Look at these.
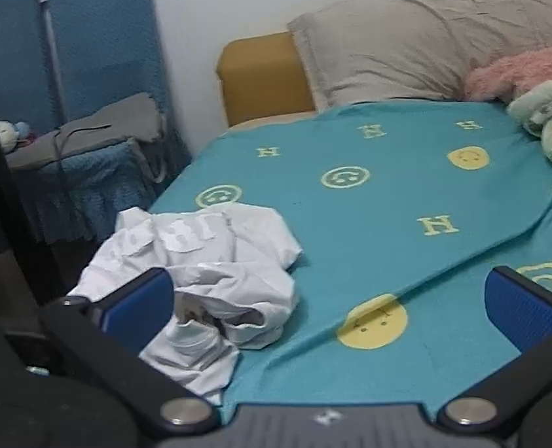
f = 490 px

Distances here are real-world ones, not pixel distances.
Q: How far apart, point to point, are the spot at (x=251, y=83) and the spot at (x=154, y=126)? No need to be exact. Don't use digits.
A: Twenty-eight centimetres
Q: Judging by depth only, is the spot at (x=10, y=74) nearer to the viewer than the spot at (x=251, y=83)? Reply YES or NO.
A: NO
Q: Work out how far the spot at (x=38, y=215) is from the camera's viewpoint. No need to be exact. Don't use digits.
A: One hundred seventeen centimetres
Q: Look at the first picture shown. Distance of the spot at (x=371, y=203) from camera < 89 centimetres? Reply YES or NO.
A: YES
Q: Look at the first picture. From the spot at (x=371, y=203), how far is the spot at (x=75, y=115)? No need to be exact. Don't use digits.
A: One hundred fifteen centimetres
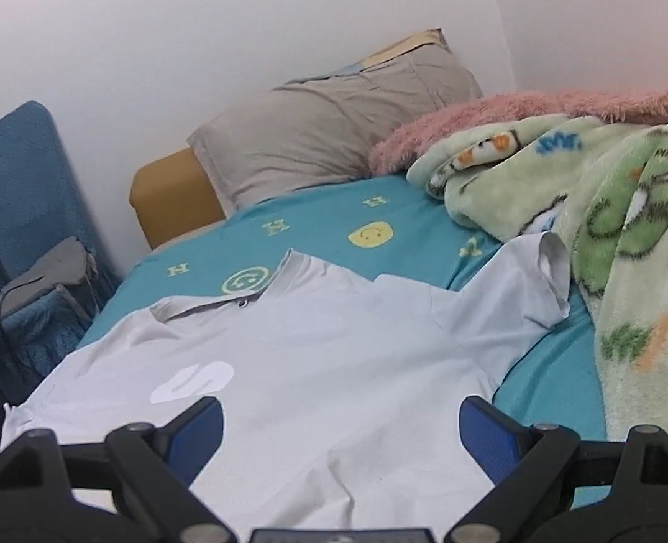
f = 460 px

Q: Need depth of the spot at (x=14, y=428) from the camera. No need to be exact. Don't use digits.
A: Forty-six centimetres
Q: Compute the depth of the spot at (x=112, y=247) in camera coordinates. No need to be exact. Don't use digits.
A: One hundred thirty-two centimetres
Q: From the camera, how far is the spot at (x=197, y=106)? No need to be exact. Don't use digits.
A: One hundred seventeen centimetres
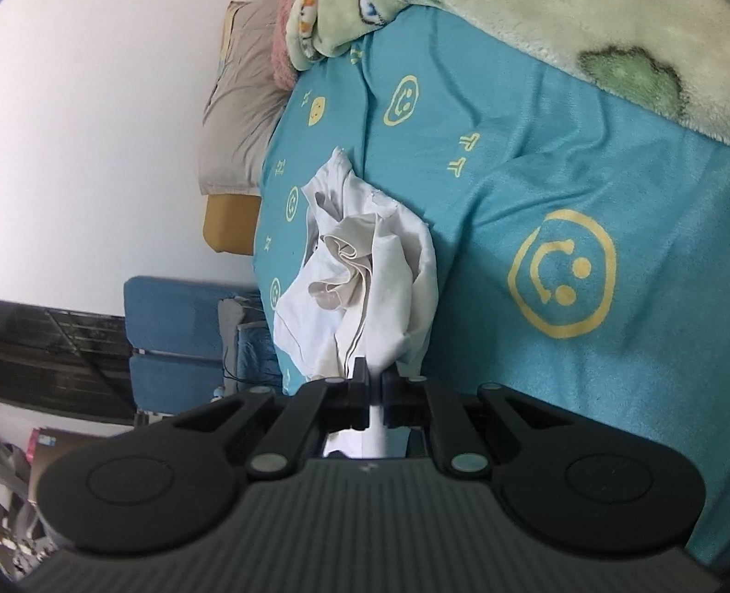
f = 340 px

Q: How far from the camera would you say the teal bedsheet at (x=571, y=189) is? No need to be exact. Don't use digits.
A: Seventeen centimetres
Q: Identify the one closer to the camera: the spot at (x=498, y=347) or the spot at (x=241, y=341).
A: The spot at (x=498, y=347)
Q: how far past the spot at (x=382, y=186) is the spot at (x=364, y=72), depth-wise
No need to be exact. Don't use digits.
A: Eight centimetres
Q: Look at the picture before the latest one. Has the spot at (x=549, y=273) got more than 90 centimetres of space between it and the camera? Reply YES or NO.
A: NO
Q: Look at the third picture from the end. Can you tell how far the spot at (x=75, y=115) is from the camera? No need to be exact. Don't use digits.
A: One hundred forty-five centimetres
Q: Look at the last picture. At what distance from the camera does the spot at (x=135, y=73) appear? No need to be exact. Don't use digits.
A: Eighty-two centimetres
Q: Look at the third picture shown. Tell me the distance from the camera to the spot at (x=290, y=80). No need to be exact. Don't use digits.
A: Eighty centimetres
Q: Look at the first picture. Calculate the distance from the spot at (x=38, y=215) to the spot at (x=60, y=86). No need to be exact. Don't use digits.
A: Forty-nine centimetres
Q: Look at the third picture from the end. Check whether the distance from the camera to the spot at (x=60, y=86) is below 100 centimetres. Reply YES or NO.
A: NO
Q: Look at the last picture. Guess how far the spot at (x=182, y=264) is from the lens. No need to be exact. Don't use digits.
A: One hundred twenty-nine centimetres
